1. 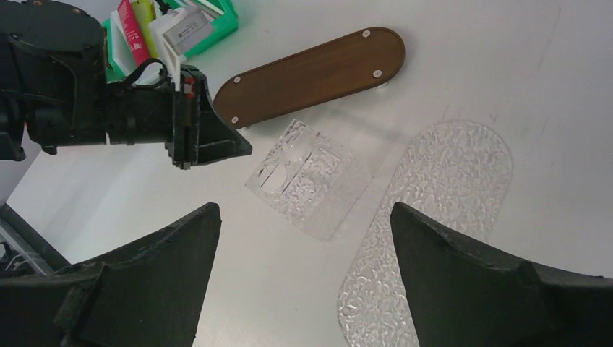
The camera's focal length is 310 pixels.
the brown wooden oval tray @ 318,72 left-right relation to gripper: right
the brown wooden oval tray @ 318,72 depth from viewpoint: 456 mm
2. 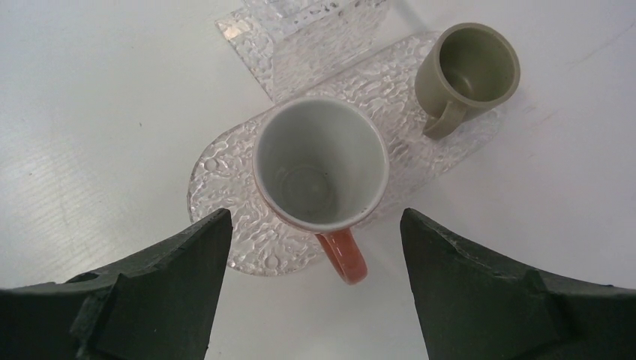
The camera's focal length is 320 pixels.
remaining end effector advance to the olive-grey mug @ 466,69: 155 mm
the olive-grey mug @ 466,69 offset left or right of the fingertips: right: 122 mm
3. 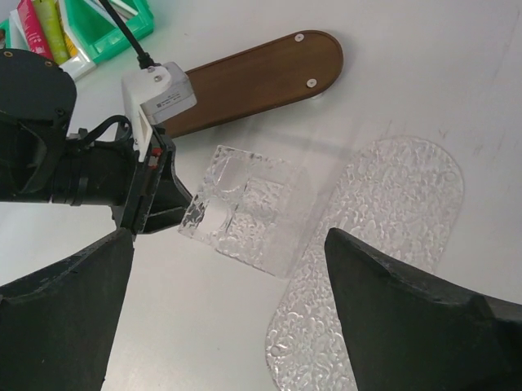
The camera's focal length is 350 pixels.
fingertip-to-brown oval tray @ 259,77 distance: 343 mm
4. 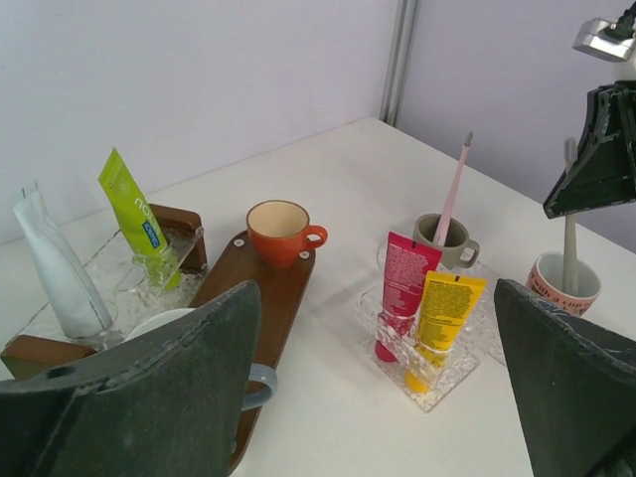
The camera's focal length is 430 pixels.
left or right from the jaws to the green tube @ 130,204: left
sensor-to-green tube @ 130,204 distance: 363 mm
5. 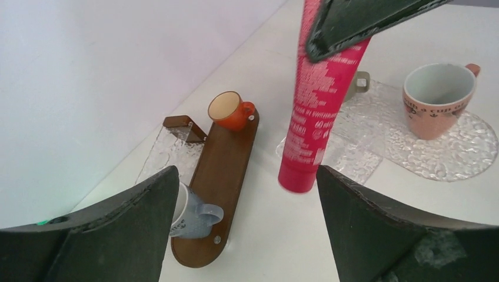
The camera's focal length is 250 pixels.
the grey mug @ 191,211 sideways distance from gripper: left: 74 mm
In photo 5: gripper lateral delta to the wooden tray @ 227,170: left: 38 mm
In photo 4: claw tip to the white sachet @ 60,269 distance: 280 mm
